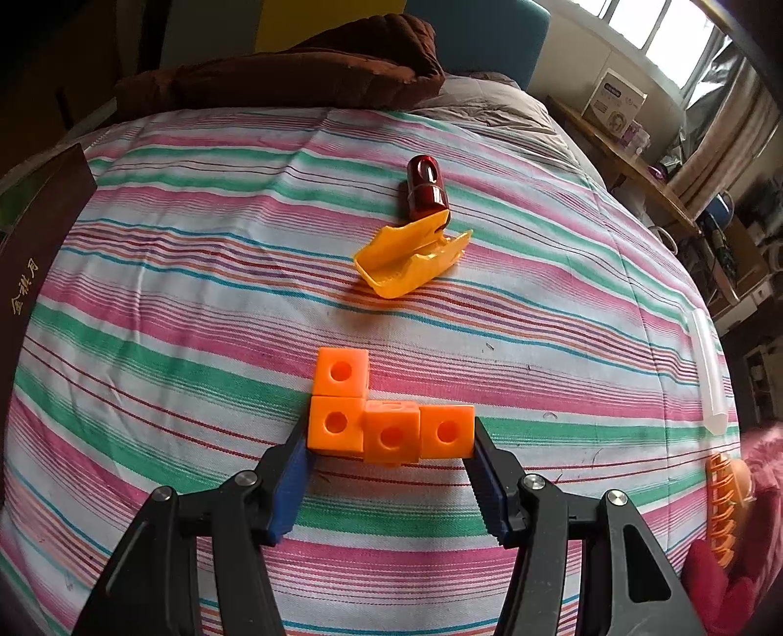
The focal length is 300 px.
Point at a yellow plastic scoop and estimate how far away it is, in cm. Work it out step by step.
Location: (392, 250)
Edges: (400, 227), (432, 279)
Apparent span = √((432 − 400)² + (279 − 227)²) = 61 px
Actual span ≈ 3.2 cm
Depth = focal length × actual span / apparent span = 300 × 3.2 / 61 = 15.7 cm
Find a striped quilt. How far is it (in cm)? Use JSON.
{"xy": [191, 297], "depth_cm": 12.9}
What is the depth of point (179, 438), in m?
0.099
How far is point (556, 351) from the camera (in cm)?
16.3
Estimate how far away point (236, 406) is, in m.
0.113
